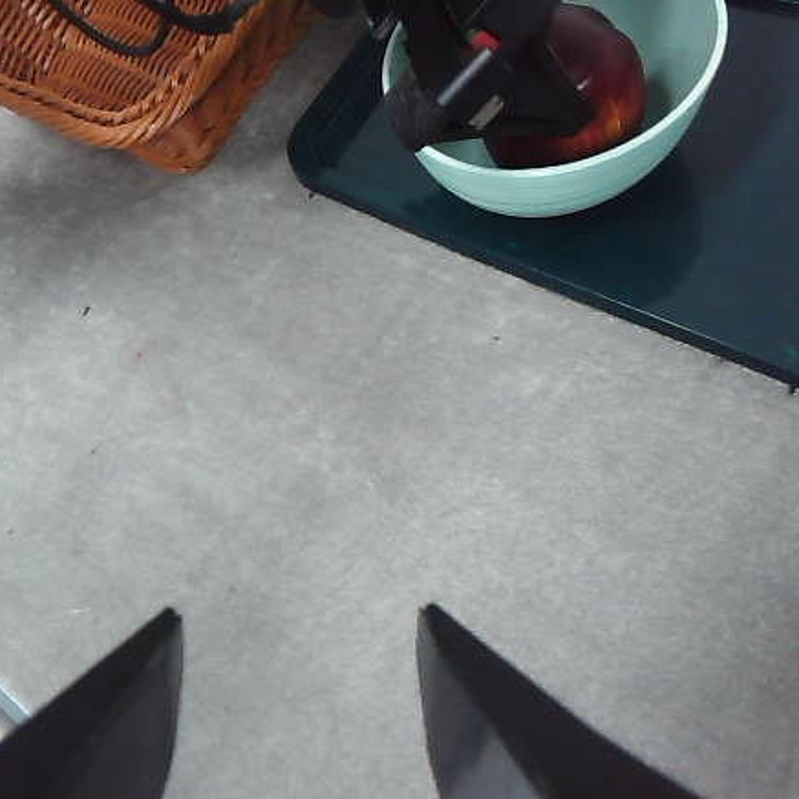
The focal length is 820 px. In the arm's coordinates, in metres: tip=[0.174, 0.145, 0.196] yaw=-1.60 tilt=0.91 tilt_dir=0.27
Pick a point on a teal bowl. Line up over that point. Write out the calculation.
Teal bowl: pixel (681, 35)
Spot straight below the gripper: (486, 765)
Error right in the image ≈ 0.104 m
Error up in the image ≈ 0.244 m
Image right, in the arm's axes = (cos(yaw), sin(yaw)) = (cos(-1.60), sin(-1.60)) = (-0.029, -1.000)
Image up, in the arm's axes = (-sin(yaw), cos(yaw)) = (1.000, -0.029)
Move = error right × image right + error up × image up = 0.104 × (-0.029, -1.000) + 0.244 × (1.000, -0.029) = (0.241, -0.111) m
New position = tip + move = (0.174, 0.145) + (0.241, -0.111) = (0.415, 0.034) m
Length of the move = √(0.241² + (-0.111)²) = 0.265 m
Lined up before moving (within 0.02 m)? 0.265 ≥ 0.02, so no
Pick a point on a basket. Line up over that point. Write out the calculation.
Basket: pixel (169, 105)
Spot straight below the gripper: (486, 765)
Error right in the image ≈ -0.094 m
Error up in the image ≈ 0.255 m
Image right, in the arm's axes = (cos(yaw), sin(yaw)) = (cos(-1.60), sin(-1.60)) = (-0.029, -1.000)
Image up, in the arm's axes = (-sin(yaw), cos(yaw)) = (1.000, -0.029)
Move = error right × image right + error up × image up = -0.094 × (-0.029, -1.000) + 0.255 × (1.000, -0.029) = (0.258, 0.087) m
New position = tip + move = (0.174, 0.145) + (0.258, 0.087) = (0.432, 0.232) m
Length of the move = √(0.258² + 0.087²) = 0.272 m
Lined up before moving (within 0.02 m)? 0.272 ≥ 0.02, so no
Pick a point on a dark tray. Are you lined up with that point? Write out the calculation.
Dark tray: pixel (734, 255)
Spot straight below the gripper: (486, 765)
Error right in the image ≈ 0.109 m
Error up in the image ≈ 0.172 m
Image right, in the arm's axes = (cos(yaw), sin(yaw)) = (cos(-1.60), sin(-1.60)) = (-0.029, -1.000)
Image up, in the arm's axes = (-sin(yaw), cos(yaw)) = (1.000, -0.029)
Move = error right × image right + error up × image up = 0.109 × (-0.029, -1.000) + 0.172 × (1.000, -0.029) = (0.169, -0.114) m
New position = tip + move = (0.174, 0.145) + (0.169, -0.114) = (0.343, 0.031) m
Length of the move = √(0.169² + (-0.114)²) = 0.204 m
Lined up (within 0.02 m)? 0.204 ≥ 0.02, so no
